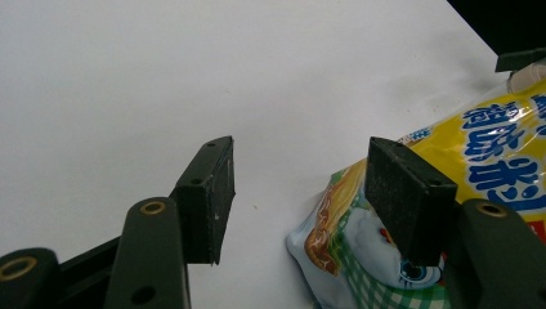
**Depth to the surface at (x=397, y=86), please. Use cm.**
Around 32.4 centimetres.

**Depth to the surface at (x=354, y=193), please. Use cm.**
Around 15.2 centimetres.

**Depth to the surface at (x=58, y=250), please. Use cm.**
Around 13.5 centimetres.

**Depth to the surface at (x=79, y=54), please. Use cm.**
Around 18.9 centimetres.

**Depth to the surface at (x=211, y=238), please. Use cm.**
Around 7.7 centimetres.

**Depth to the surface at (x=246, y=292), please. Use cm.**
Around 16.1 centimetres.

**Find the depth of the surface at (x=236, y=182). Use cm.**
Around 19.0 centimetres.

